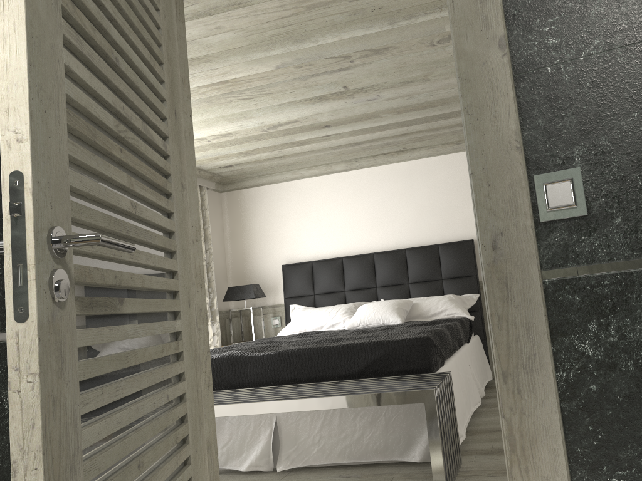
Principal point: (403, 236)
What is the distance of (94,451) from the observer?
3.79 feet

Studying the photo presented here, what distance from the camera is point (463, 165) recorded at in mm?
6523

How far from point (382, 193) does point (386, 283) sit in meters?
1.11

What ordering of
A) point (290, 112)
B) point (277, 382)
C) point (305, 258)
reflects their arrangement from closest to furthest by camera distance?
point (277, 382) → point (290, 112) → point (305, 258)

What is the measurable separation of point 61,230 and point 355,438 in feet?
9.27

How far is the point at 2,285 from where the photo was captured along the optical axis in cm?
155

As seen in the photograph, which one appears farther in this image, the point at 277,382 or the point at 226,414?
the point at 277,382

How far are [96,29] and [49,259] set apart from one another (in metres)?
0.64

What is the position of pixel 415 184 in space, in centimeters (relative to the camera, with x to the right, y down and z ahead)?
(16, -63, 664)

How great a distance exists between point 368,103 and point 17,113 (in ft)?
13.2

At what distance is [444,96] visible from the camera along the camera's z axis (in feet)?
16.1

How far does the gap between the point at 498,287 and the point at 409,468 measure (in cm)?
231

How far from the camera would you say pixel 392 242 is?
21.8ft

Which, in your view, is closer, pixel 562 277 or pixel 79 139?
pixel 79 139

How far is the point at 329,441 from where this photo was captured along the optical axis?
11.7ft

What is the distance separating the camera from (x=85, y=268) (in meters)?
1.15

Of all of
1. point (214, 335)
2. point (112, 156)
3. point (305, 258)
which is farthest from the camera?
point (305, 258)

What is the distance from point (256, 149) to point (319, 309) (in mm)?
1909

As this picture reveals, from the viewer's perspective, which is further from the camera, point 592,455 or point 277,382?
point 277,382

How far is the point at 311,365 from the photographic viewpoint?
3.70 metres

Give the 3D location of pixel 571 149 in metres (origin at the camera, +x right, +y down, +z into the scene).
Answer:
(0.45, -0.23, 1.46)

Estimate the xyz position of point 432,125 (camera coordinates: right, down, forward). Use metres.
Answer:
(0.30, -1.16, 5.71)

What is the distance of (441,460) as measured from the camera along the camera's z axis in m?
2.82
